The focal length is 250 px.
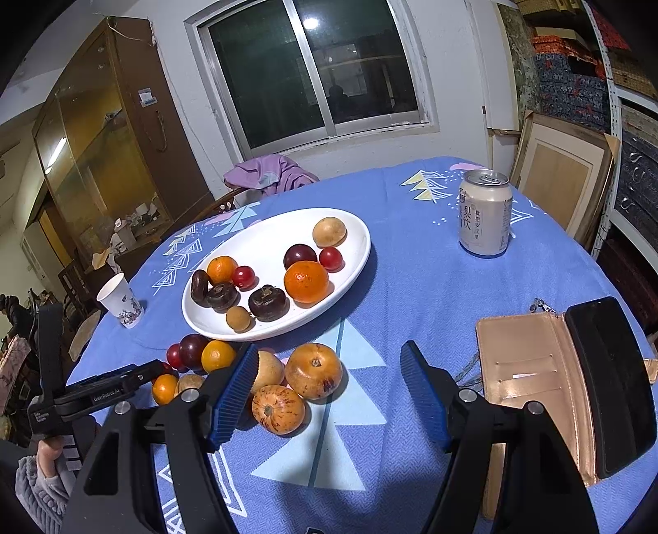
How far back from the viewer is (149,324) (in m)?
0.34

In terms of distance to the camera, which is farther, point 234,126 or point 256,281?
point 234,126

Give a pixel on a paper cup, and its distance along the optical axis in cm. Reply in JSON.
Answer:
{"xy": [121, 302], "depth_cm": 32.3}

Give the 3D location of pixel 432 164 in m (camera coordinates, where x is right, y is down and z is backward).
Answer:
(0.229, -0.259, -0.493)

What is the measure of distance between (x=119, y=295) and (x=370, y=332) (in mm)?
404

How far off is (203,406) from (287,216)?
368 millimetres

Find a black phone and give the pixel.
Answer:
(609, 382)

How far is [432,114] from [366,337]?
1.38 meters

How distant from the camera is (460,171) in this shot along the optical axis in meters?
0.43

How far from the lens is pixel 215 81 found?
1032mm

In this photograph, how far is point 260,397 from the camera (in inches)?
6.72

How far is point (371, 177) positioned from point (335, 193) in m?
0.09

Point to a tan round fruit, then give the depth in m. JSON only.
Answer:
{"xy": [313, 371], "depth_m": 0.176}

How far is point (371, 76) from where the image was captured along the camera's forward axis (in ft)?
3.40

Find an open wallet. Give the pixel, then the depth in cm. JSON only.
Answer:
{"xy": [531, 370], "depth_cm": 14.1}

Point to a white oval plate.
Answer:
(362, 247)

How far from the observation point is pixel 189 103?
102.4 centimetres

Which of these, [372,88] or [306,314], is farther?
[372,88]

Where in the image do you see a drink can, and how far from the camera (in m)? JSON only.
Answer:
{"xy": [484, 214], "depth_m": 0.224}

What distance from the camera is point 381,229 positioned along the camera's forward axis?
0.36 metres

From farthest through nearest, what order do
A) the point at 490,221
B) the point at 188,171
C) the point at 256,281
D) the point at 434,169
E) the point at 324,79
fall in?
the point at 188,171, the point at 324,79, the point at 434,169, the point at 256,281, the point at 490,221

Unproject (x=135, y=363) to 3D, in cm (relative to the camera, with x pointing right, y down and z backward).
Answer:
(-28.5, 12.2, -27.4)

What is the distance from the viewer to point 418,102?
1.08 metres
